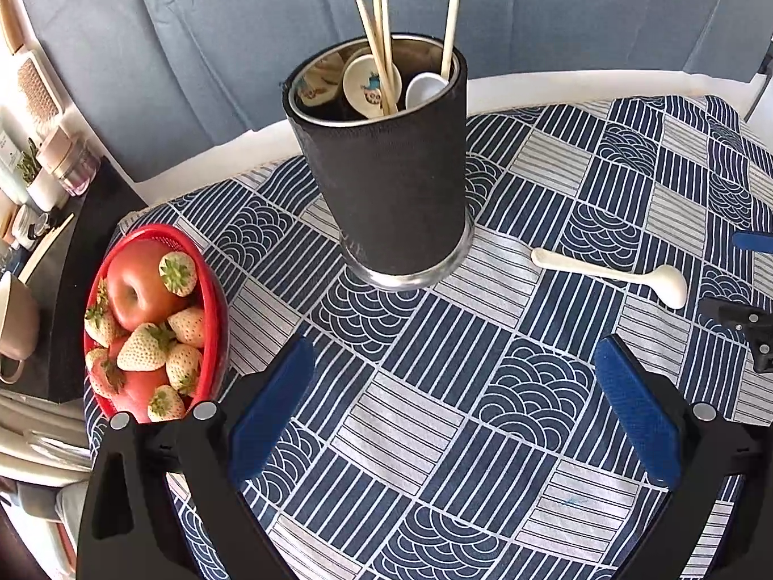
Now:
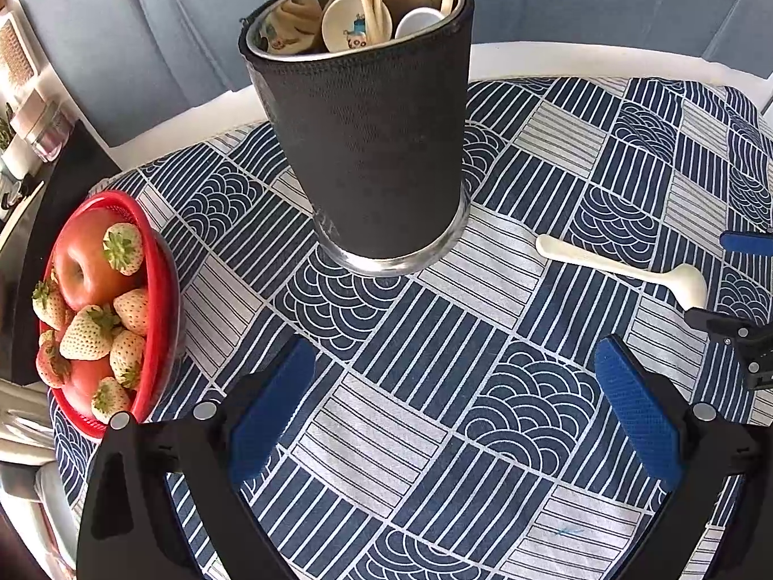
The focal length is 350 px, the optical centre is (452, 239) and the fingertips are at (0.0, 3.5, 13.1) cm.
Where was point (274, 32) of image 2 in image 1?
[306, 84]
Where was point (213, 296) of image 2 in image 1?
[254, 314]
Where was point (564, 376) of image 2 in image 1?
[560, 365]
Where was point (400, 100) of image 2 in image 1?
[414, 152]
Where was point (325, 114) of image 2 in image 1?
[356, 165]
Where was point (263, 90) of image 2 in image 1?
[307, 145]
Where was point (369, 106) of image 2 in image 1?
[390, 159]
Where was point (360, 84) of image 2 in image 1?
[383, 143]
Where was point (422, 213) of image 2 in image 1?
[434, 237]
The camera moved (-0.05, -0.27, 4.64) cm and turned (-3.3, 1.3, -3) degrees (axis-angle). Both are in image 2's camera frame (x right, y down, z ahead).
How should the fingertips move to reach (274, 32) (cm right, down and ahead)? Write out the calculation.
In image 1: (306, 84)
Lens distortion: too large to triangulate
Depth ≈ 13.4 cm
Right of the camera ≈ -8.8 cm
Down from the camera ≈ -10.3 cm
Offset = (right, down, depth) − fingertips = (-8.8, -10.3, 13.4) − (0.0, 3.5, 13.1) = (-8.8, -13.8, 0.3) cm
Would the fingertips close on that exact spot? no
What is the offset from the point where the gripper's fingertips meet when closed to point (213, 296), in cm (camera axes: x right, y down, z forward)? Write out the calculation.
In image 1: (254, 314)
Lens distortion: too large to triangulate
Depth ≈ 22.0 cm
Right of the camera ≈ -18.3 cm
Down from the camera ≈ 4.4 cm
Offset = (right, down, depth) − fingertips = (-18.3, 4.4, 22.0) − (0.0, 3.5, 13.1) = (-18.3, 0.9, 8.9) cm
Would the fingertips close on that exact spot? no
